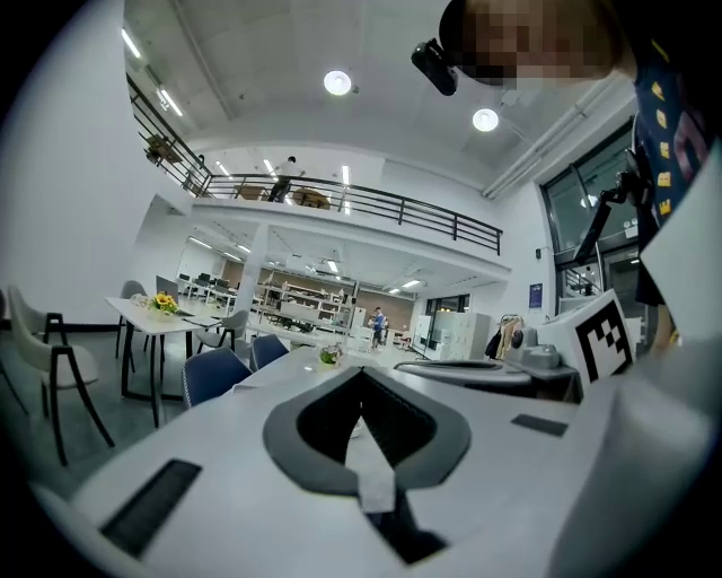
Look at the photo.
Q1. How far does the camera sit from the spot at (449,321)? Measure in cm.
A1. Maybe 480.4 centimeters.

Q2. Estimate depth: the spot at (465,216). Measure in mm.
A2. That's 3504 millimeters.

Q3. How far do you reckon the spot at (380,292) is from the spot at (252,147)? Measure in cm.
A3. My estimate is 644.9 centimeters.

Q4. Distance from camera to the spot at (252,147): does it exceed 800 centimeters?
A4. Nope

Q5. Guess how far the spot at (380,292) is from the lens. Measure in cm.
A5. Close to 673.2 centimeters.

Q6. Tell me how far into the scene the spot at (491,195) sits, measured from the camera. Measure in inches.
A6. It's about 142.0 inches away.

